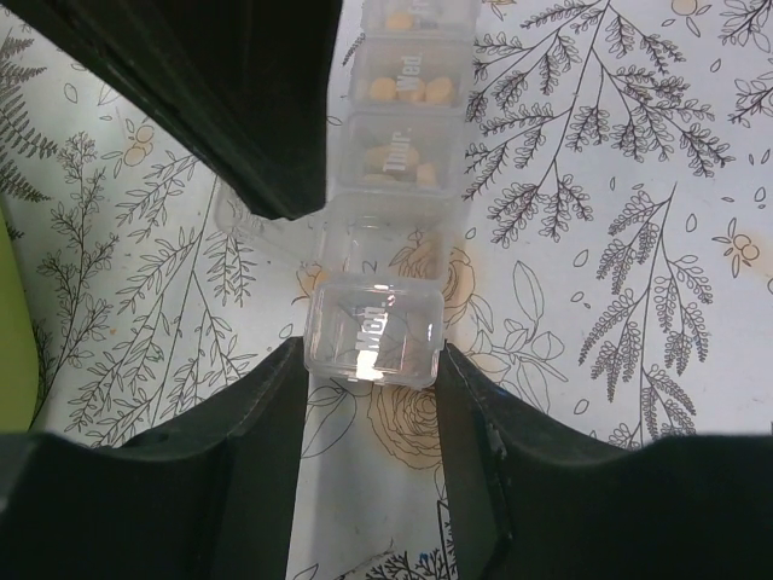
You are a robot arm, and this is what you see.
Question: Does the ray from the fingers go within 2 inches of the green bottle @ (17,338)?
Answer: No.

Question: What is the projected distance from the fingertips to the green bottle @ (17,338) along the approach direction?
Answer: 6 millimeters.

